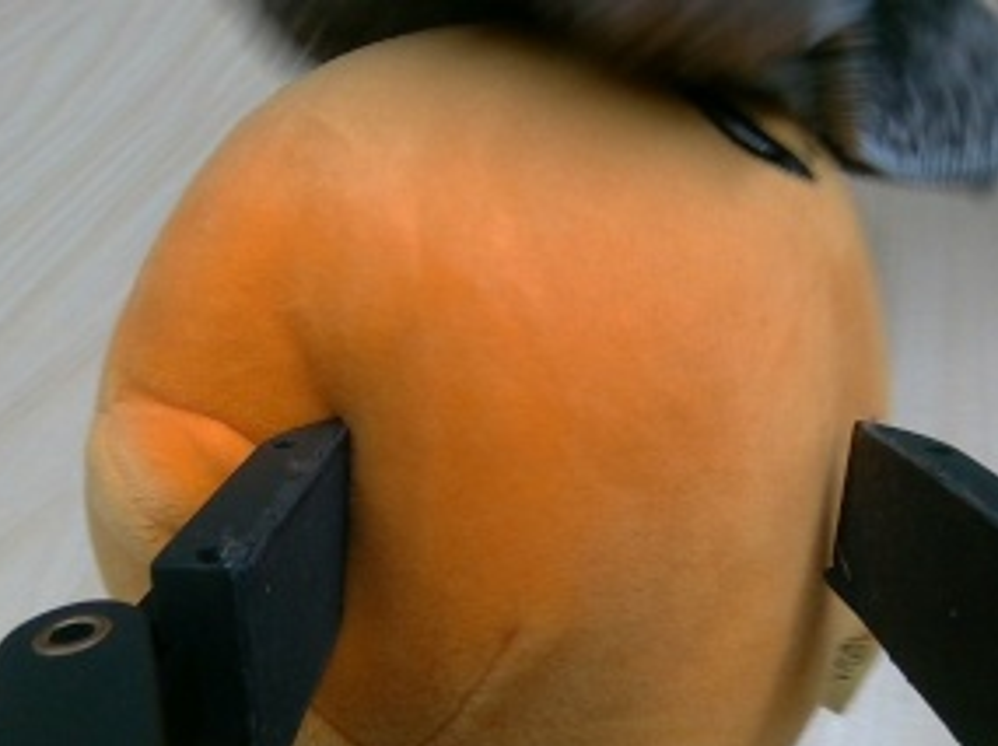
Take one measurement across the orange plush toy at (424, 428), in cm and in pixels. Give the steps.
Actual size ≈ 9.0 cm
Opposite edges: (110, 357), (820, 519)
Apparent size = √((820 − 110)² + (519 − 357)²) = 728 px
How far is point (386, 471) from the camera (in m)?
0.088
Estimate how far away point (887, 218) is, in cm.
24.3
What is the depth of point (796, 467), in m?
0.087
